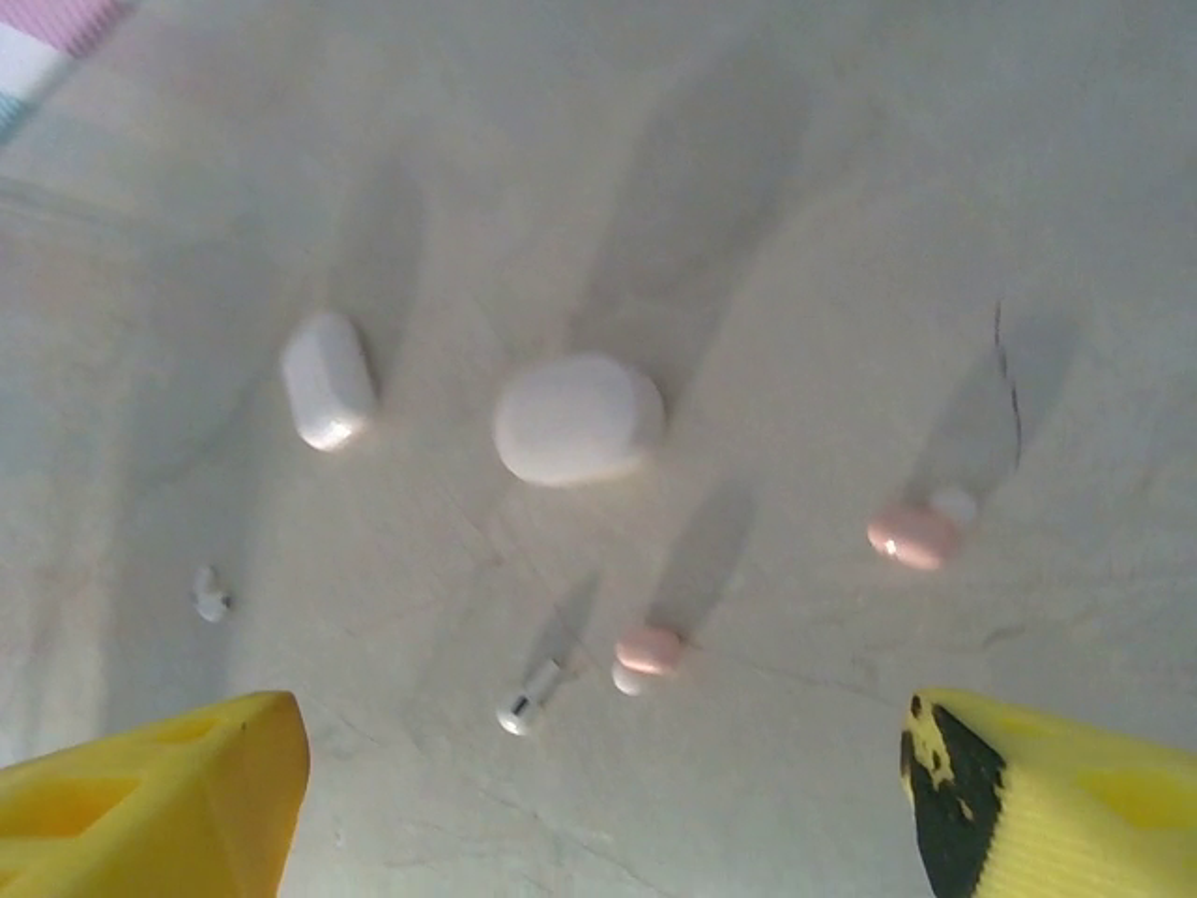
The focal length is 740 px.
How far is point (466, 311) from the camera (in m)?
0.309
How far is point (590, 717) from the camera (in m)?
0.260
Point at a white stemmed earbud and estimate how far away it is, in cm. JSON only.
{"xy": [530, 696], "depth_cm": 26.4}
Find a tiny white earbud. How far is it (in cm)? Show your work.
Location: (212, 595)
Opposite edges: (212, 565), (212, 622)
Apparent size = 622 - 565 = 57 px
True size: about 3.2 cm
Depth = focal length * true size / apparent size = 740 * 3.2 / 57 = 41.5 cm
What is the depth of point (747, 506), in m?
0.233
